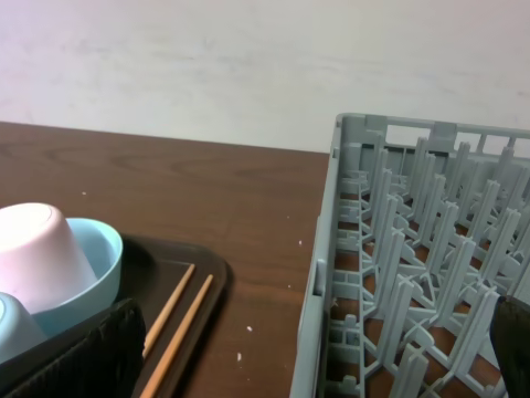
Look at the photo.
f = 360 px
distance from fingertips to the small light blue bowl seen at <97, 237> (mm): 291
